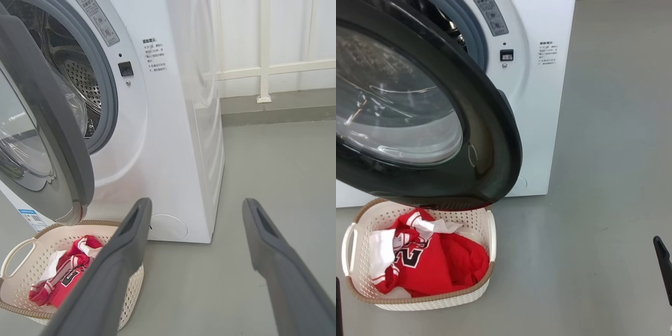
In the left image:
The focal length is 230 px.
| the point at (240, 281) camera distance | 48cm. |
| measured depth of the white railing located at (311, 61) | 91cm. |
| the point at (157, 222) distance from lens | 55cm. |
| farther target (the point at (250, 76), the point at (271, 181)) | The point at (250, 76). |
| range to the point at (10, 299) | 48cm. |
